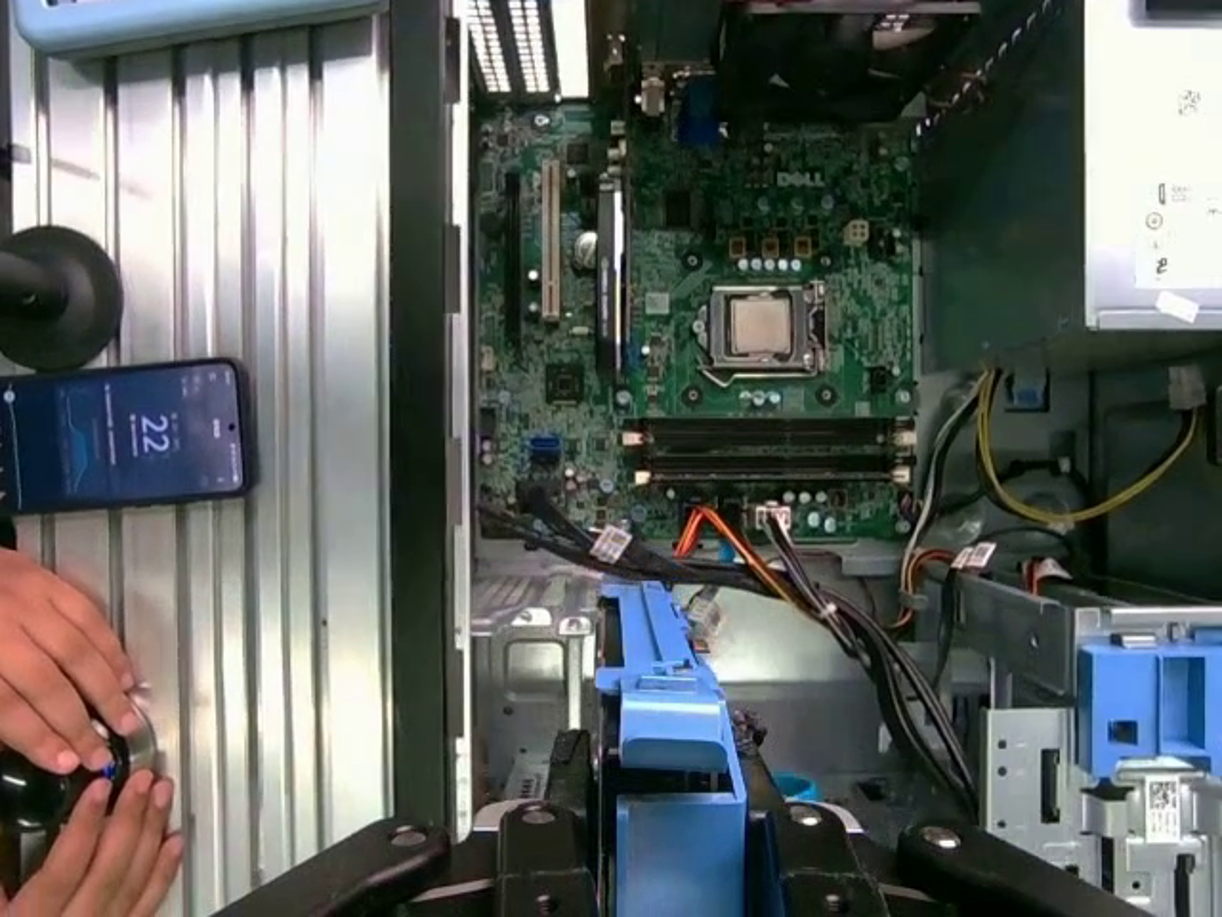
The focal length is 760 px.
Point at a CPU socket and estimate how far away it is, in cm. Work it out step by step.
Position in the image: (757, 329)
Endpoints: (699, 331), (814, 329)
Size in pixels = √((814 − 699)² + (331 − 329)²) = 115 px
Physical size ≈ 6.3 cm
Distance = focal length × physical size / size in pixels = 760 × 6.3 / 115 = 41.6 cm
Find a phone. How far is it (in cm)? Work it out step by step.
Position in the image: (155, 434)
Endpoints: (116, 369), (128, 504)
Size in pixels = √((128 − 116)² + (504 − 369)²) = 136 px
Physical size ≈ 7.7 cm
Distance = focal length × physical size / size in pixels = 760 × 7.7 / 136 = 43.0 cm
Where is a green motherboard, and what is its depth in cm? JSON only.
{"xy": [766, 239], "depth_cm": 41.5}
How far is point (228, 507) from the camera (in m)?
0.437
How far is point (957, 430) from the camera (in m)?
0.414
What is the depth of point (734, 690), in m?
0.440
